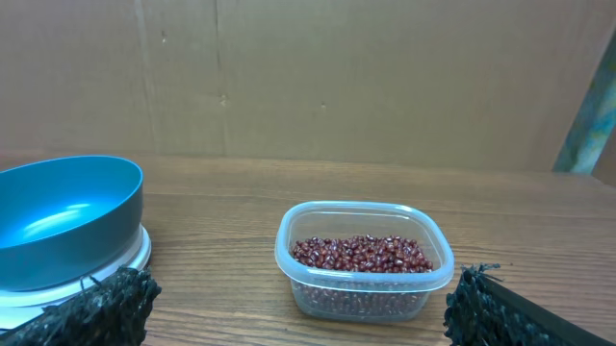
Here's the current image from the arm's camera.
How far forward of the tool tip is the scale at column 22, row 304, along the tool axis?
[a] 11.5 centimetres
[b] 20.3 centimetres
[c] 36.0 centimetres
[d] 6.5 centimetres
a
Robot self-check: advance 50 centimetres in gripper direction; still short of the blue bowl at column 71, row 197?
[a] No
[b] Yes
a
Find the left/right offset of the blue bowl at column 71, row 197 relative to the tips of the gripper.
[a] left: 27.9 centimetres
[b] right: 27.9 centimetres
a
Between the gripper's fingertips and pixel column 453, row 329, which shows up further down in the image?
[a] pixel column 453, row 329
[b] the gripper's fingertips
a
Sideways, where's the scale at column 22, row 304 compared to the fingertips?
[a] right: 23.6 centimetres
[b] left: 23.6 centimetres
b
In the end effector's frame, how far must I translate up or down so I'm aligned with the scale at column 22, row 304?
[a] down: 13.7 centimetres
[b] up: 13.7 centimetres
a
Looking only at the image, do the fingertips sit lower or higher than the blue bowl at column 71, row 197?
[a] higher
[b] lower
b
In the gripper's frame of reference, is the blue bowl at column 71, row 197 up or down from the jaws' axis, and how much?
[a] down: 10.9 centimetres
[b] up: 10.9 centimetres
a
